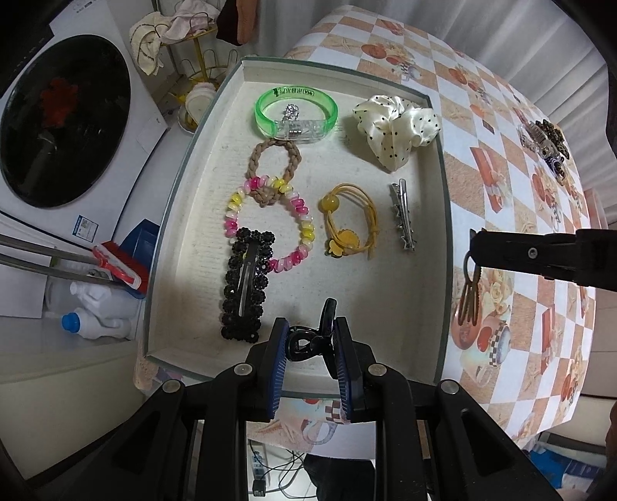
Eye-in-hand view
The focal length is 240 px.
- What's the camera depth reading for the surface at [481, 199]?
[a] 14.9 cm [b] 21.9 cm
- [b]
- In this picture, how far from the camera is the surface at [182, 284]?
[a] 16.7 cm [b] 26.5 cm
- [a]
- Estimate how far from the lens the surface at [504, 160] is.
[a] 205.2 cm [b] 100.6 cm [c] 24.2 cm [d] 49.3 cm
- [c]
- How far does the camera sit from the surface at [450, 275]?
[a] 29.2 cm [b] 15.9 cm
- [b]
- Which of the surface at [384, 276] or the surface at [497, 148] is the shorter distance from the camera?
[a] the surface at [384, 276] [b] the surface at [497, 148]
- [a]
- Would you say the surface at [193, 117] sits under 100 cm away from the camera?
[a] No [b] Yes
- [b]
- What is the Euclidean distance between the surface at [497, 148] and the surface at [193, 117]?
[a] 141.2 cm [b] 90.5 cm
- [b]
